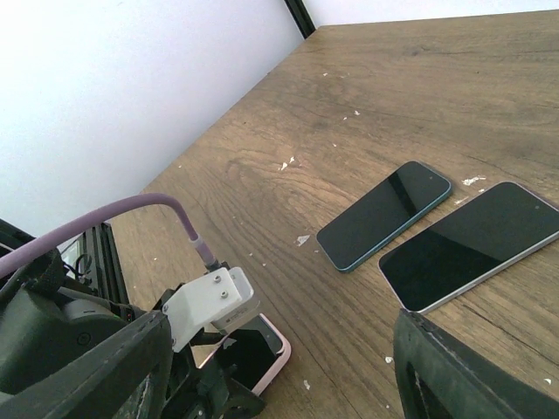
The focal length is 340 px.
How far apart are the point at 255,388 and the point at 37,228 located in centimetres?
72.1

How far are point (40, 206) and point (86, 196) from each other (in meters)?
0.097

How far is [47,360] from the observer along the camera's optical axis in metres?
0.157

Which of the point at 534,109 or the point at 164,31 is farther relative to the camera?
the point at 164,31

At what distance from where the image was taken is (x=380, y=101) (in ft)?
1.699

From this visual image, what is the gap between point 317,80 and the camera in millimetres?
674

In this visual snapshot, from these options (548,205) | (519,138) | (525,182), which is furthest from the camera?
(519,138)

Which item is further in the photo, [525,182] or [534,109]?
[534,109]

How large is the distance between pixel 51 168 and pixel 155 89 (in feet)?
0.959

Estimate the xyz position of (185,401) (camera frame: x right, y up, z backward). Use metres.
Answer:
(-0.071, -0.147, -0.258)

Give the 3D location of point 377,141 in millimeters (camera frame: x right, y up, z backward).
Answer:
(136, 92, -463)

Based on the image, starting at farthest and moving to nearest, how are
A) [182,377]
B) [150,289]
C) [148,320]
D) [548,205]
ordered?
[150,289], [548,205], [182,377], [148,320]

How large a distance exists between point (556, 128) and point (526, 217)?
0.387 ft

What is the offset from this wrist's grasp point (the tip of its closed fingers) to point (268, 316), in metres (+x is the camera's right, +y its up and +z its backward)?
(-0.012, -0.084, -0.283)

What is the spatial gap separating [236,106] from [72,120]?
1.179 feet

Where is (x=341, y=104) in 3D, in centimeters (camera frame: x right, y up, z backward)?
(10.6, 17.7, -57.2)

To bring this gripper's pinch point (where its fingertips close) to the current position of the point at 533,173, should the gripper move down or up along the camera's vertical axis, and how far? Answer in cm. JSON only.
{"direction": "up", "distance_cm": 6.9}

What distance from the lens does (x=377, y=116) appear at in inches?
19.61

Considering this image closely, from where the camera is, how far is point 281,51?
2.962 feet

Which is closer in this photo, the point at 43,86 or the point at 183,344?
the point at 183,344

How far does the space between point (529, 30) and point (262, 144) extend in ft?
1.379

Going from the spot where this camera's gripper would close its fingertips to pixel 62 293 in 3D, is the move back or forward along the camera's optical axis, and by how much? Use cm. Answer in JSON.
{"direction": "forward", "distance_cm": 12.1}

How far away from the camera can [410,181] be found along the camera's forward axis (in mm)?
378

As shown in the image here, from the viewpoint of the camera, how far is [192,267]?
0.508 meters

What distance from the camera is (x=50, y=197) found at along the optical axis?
77.4cm

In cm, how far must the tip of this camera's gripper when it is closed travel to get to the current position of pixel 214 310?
18.3

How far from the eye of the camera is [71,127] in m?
0.738
